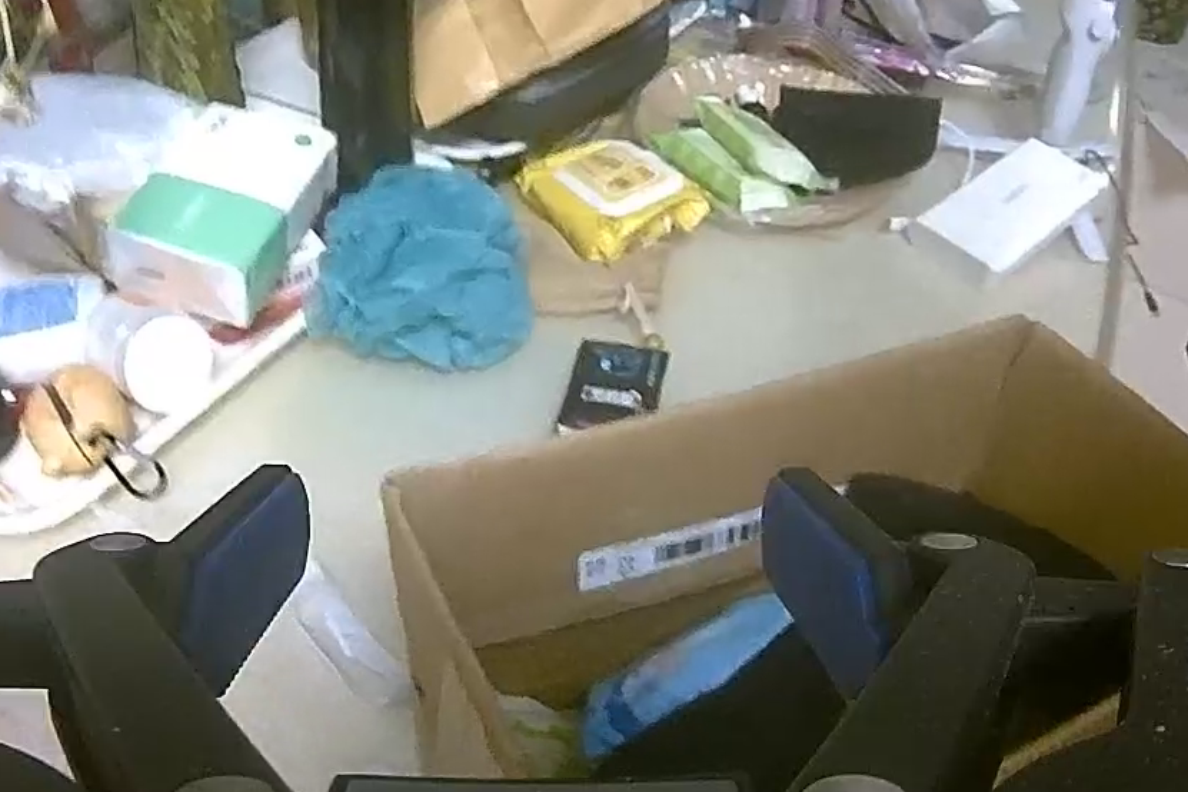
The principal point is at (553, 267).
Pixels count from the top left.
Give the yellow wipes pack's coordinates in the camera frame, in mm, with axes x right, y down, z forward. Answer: 50, -38, 695
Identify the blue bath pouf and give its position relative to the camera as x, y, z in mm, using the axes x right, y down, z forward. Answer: -60, 11, 561
